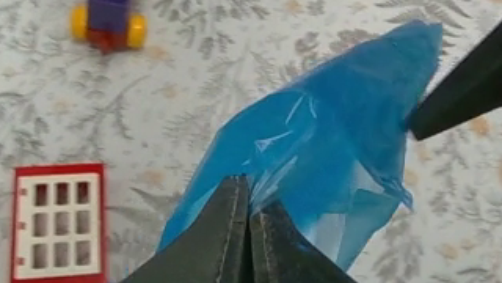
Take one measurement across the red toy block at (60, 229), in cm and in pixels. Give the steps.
Real size ≈ 6.2 cm
Endpoints: (11, 229), (104, 229)
Size in pixels = 104 − 11 = 93 px
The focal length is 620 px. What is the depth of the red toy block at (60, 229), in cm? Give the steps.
Distance = focal length × real size / size in pixels = 620 × 6.2 / 93 = 41.3 cm
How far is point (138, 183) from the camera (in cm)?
48.4
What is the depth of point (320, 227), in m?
0.157
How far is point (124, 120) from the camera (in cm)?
50.7
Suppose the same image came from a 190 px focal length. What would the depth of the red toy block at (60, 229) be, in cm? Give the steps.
Distance = focal length × real size / size in pixels = 190 × 6.2 / 93 = 12.7 cm
